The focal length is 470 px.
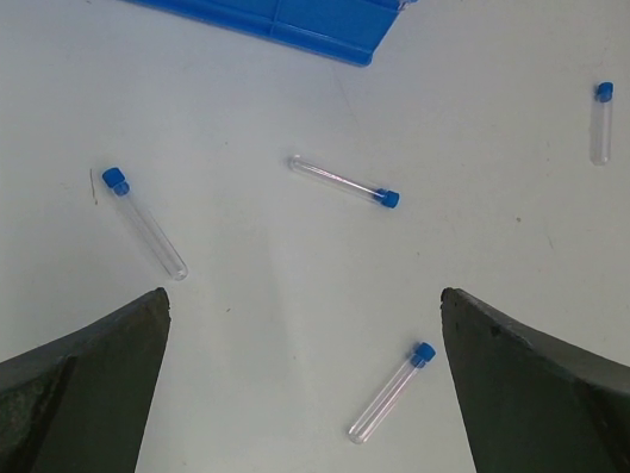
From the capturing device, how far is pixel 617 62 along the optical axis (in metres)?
0.484

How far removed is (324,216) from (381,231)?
47 millimetres

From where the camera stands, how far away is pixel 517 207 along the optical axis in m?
0.403

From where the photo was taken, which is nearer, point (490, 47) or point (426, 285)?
point (426, 285)

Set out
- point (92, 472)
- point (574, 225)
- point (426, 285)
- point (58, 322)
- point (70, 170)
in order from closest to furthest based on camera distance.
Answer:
point (92, 472)
point (58, 322)
point (70, 170)
point (426, 285)
point (574, 225)

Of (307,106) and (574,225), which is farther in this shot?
(574,225)

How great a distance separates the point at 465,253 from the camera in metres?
0.378

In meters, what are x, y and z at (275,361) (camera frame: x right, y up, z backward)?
(-0.027, -0.086, -0.316)

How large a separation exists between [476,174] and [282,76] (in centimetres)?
18.2

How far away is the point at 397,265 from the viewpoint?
1.177ft

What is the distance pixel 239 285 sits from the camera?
32.3cm

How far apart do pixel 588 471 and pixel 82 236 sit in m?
0.305

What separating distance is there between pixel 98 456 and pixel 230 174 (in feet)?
0.856

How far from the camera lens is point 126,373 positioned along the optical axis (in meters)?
0.114

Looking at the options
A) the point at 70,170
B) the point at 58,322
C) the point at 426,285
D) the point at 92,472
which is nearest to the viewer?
the point at 92,472

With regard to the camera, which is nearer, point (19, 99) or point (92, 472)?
point (92, 472)

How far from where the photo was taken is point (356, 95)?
1.273 feet

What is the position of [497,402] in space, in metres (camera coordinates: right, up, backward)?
(0.042, -0.038, -0.106)

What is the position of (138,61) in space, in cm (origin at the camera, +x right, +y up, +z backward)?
(-13.1, 13.0, -34.5)

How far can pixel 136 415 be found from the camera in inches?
4.70

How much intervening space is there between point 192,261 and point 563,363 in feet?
0.874

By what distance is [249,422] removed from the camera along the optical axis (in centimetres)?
30.2

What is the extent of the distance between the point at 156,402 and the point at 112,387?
0.204 metres
